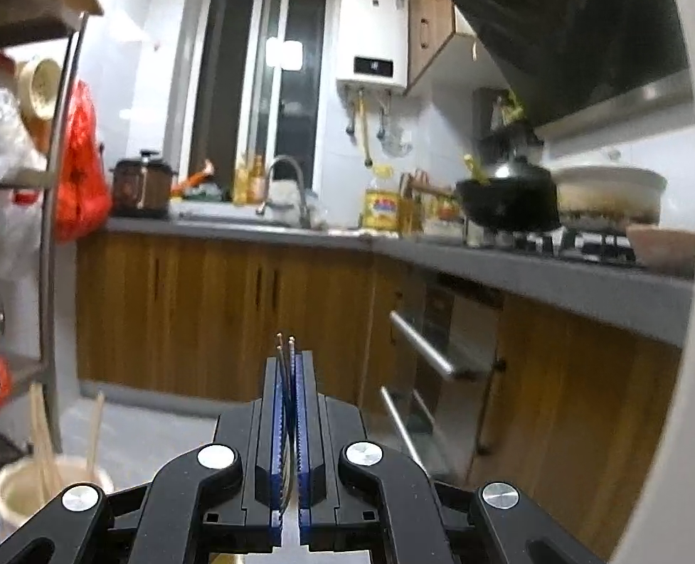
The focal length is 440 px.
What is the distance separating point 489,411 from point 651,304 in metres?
0.362

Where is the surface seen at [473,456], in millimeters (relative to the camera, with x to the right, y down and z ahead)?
(199, 266, 620)

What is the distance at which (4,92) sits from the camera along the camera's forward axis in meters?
0.530

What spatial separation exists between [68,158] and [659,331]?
5.232ft

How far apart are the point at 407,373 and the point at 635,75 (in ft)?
3.120

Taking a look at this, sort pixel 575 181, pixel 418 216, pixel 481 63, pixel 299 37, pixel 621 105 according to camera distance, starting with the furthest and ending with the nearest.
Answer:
pixel 299 37
pixel 418 216
pixel 481 63
pixel 621 105
pixel 575 181

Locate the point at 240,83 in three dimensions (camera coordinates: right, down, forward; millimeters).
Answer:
(-560, -1081, 2163)

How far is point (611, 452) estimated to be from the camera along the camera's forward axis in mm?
320

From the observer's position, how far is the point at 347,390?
1.700 meters

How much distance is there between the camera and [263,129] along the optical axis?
220.2cm

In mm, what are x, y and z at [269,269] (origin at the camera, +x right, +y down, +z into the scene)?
(-286, -44, 1607)

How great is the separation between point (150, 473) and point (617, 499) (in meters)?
1.316

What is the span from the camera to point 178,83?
1.983 m

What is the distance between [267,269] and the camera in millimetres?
1606

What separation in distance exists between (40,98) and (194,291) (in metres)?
0.905

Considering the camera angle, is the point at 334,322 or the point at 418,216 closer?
the point at 334,322

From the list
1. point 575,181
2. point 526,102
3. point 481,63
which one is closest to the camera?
point 575,181

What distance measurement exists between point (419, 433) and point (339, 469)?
88.8cm

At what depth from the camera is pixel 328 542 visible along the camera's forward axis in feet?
0.234

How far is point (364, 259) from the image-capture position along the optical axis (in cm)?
163.9

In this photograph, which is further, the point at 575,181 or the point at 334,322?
the point at 334,322

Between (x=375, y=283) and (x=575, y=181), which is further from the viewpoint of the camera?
(x=375, y=283)

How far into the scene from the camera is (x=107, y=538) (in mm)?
61
